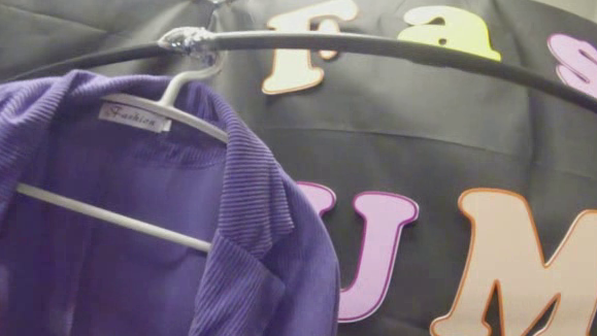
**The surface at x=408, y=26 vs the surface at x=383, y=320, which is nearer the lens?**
surface at x=383, y=320

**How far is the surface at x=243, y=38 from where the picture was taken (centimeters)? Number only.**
25.0

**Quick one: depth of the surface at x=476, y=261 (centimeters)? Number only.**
49.5

